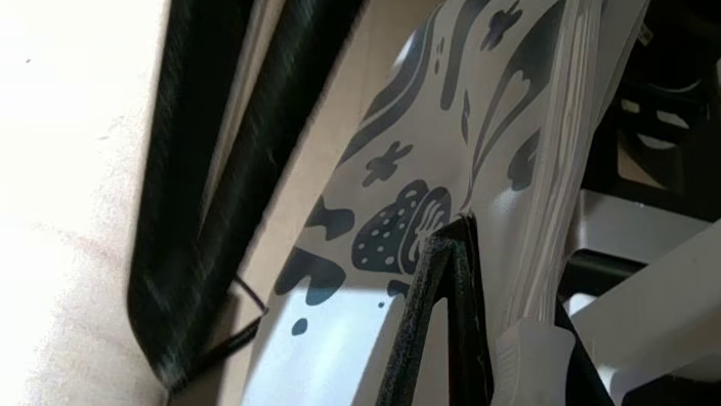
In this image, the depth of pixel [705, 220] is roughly 50.7 centimeters.
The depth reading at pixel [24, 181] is 20.9 centimeters.
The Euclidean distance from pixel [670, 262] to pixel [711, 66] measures 28.4 centimeters.
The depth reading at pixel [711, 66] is 53.2 centimeters.
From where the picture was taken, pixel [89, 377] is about 19.5 centimeters away.
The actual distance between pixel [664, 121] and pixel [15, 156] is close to 49.9 centimeters.
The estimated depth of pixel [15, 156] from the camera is 21.2 centimeters.
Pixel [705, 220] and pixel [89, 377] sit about 47.1 centimeters from each other.
